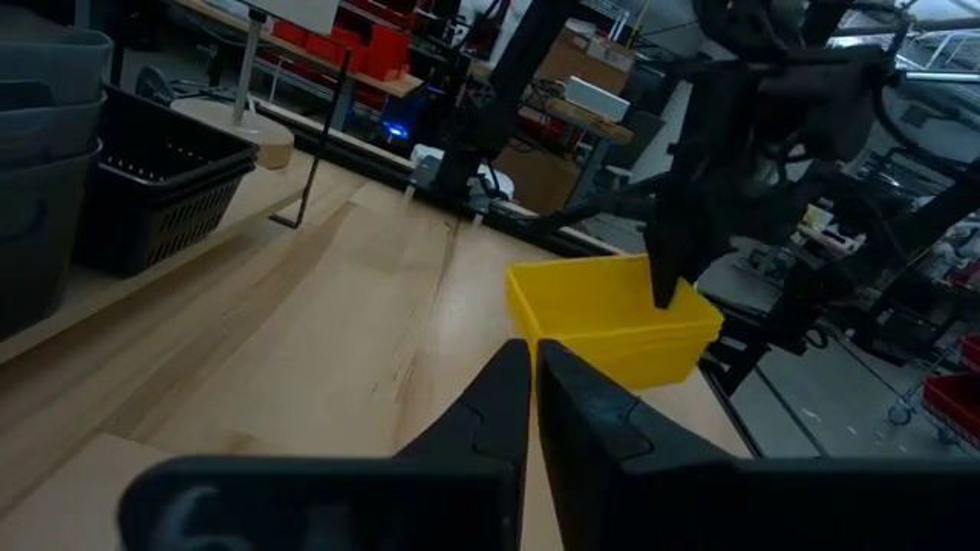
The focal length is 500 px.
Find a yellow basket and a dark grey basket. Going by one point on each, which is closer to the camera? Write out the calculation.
Yellow basket: pixel (579, 300), depth ≈ 49.5 cm
Dark grey basket: pixel (63, 63), depth ≈ 17.8 cm
Depths: 17.8 < 49.5
Closer: dark grey basket
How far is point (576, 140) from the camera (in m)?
2.975
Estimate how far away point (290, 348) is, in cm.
35.1
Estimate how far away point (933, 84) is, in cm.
364.9
